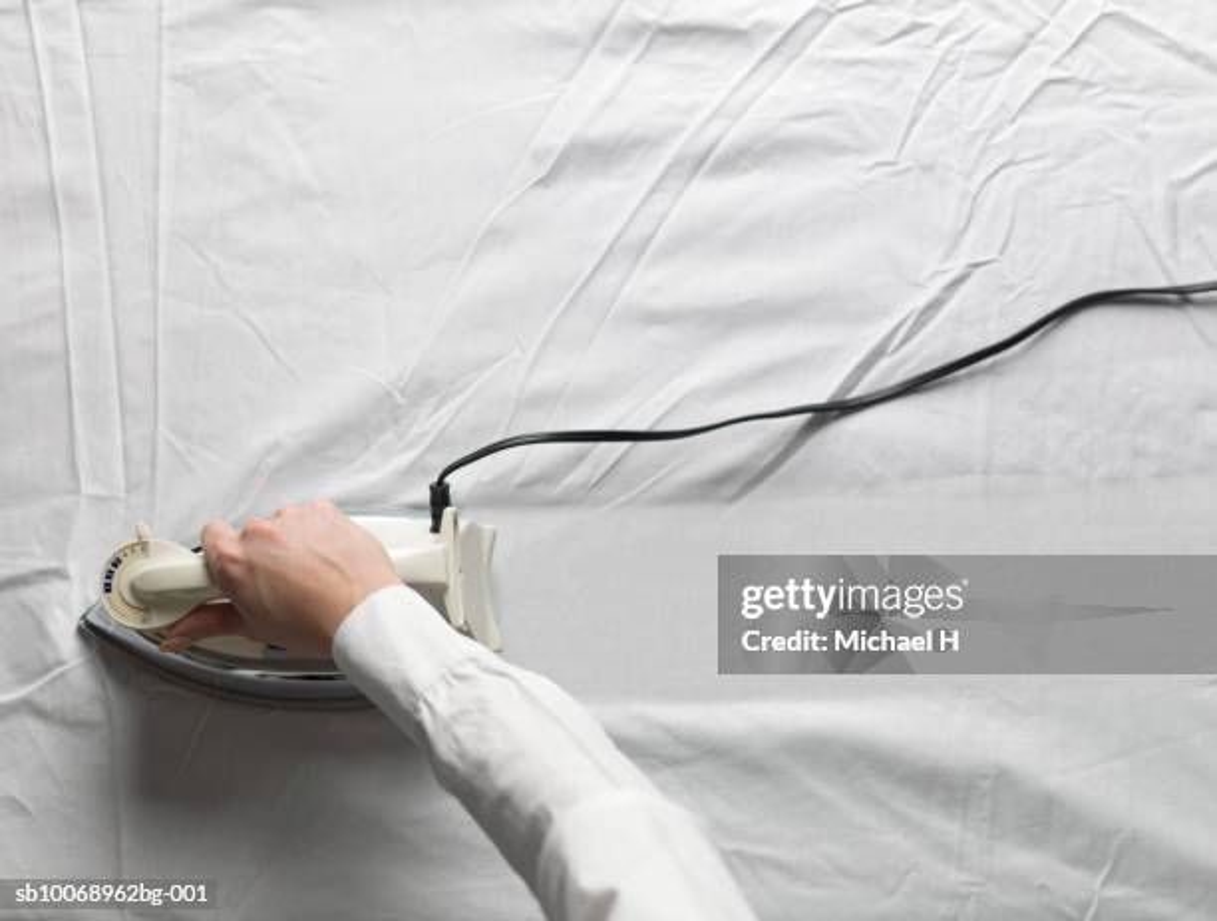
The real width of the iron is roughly 0.13 metres.
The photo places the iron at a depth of 1.31 metres.
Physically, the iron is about 0.26 metres in length.
